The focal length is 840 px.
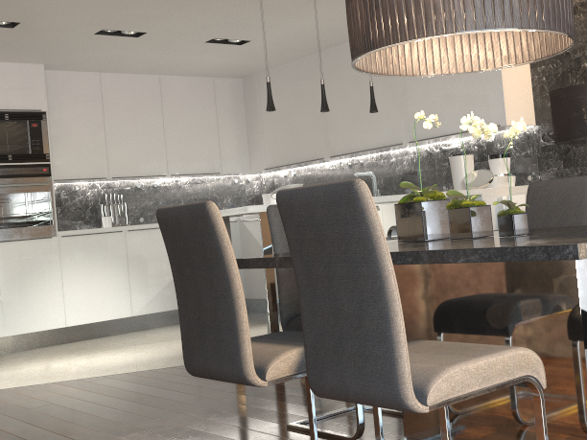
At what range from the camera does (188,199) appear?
30.3ft

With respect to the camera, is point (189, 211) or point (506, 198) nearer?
point (189, 211)

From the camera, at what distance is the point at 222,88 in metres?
9.14

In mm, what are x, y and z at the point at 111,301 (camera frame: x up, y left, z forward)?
(-744, 1650, 8073)

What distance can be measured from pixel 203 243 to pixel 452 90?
14.8 feet

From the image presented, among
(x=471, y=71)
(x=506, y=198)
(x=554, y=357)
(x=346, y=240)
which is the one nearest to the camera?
(x=346, y=240)

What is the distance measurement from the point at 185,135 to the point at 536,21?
6555 millimetres

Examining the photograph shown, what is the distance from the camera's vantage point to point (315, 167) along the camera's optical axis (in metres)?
8.86

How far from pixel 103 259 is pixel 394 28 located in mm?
5839

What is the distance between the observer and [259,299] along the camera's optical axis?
873cm

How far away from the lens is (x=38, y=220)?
7.75 metres

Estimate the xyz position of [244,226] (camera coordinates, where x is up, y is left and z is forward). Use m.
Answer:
(-0.07, 0.49, 8.80)

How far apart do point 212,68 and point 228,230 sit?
3.44 m

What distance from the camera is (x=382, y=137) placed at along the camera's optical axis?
24.5 feet

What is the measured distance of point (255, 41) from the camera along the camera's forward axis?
24.5 feet

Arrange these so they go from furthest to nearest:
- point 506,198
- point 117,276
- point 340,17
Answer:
point 117,276 → point 340,17 → point 506,198

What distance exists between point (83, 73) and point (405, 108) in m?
3.17

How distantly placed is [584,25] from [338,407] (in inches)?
144

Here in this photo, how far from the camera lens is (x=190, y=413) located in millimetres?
4240

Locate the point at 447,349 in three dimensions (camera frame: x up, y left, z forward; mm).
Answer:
(-355, -420, 2290)

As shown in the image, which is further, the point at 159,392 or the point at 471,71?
the point at 159,392

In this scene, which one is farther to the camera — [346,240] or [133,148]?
[133,148]

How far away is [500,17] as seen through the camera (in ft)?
8.37
